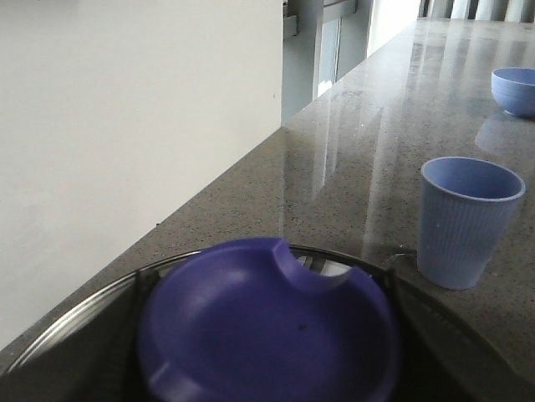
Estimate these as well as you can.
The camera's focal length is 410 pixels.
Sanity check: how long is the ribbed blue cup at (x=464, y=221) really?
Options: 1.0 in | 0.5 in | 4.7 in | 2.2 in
4.7 in

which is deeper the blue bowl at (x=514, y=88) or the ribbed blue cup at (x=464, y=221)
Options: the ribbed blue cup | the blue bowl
the blue bowl

